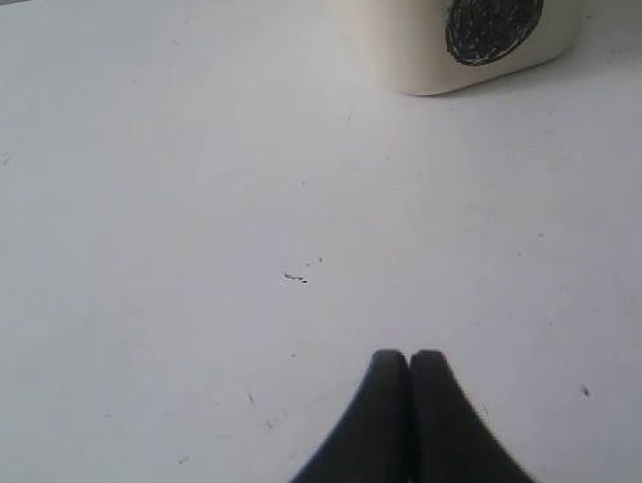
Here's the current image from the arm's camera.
> How far sideways, vertically and forward or back is the circle bin near (442, 20) from the tool tip?
a. right 0.023 m, down 0.053 m, forward 0.290 m
b. left 0.023 m, down 0.053 m, forward 0.290 m
c. right 0.023 m, up 0.053 m, forward 0.290 m
d. left 0.023 m, up 0.053 m, forward 0.290 m
c
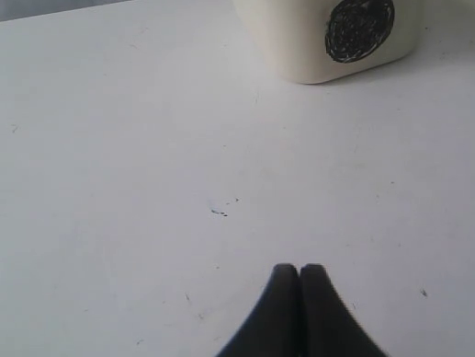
> How far sideways, vertically and forward or back is the circle bin near (358, 23) from the tool tip?
a. right 0.054 m, up 0.058 m, forward 0.301 m
b. left 0.054 m, up 0.058 m, forward 0.301 m
c. right 0.054 m, down 0.058 m, forward 0.301 m
d. left 0.054 m, down 0.058 m, forward 0.301 m
a
